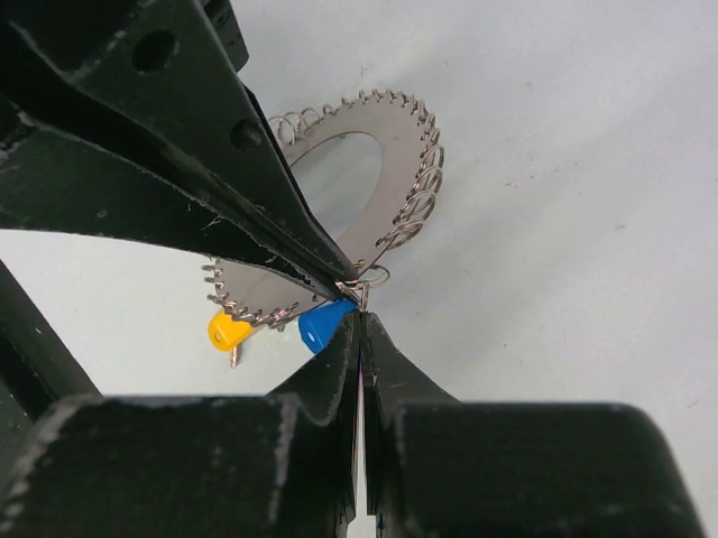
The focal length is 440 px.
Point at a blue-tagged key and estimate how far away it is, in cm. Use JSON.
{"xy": [320, 322], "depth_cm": 16.8}
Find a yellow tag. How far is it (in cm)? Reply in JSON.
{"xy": [228, 333], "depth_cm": 25.4}
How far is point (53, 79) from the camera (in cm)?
7.5
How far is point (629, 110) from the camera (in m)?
0.282
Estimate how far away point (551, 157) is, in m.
0.281
